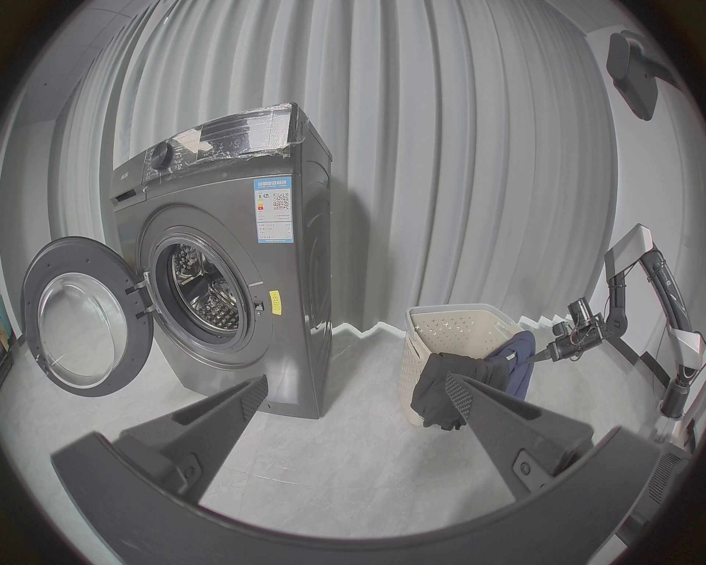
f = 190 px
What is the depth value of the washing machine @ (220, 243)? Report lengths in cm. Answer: Depth: 33cm.
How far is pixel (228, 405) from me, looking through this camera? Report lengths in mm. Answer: Roughly 63mm.
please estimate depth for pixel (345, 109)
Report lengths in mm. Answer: 637mm from the camera.
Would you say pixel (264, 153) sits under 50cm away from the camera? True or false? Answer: true
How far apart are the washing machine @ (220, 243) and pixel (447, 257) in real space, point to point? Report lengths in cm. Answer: ~89cm
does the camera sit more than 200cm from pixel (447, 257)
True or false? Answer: false
